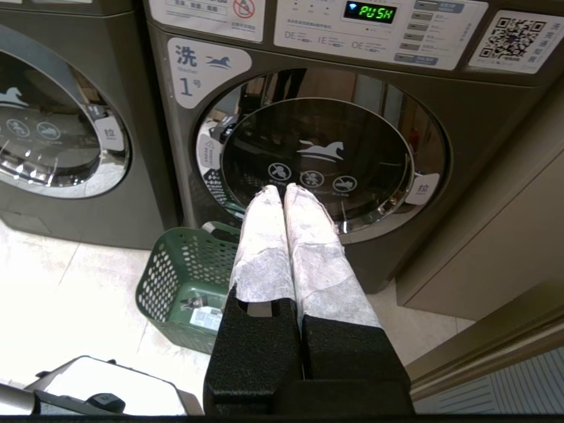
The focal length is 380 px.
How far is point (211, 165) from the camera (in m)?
0.859
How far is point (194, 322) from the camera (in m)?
1.173
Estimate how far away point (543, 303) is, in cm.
47.5
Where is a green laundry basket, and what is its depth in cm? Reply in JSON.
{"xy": [178, 282], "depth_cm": 117.6}
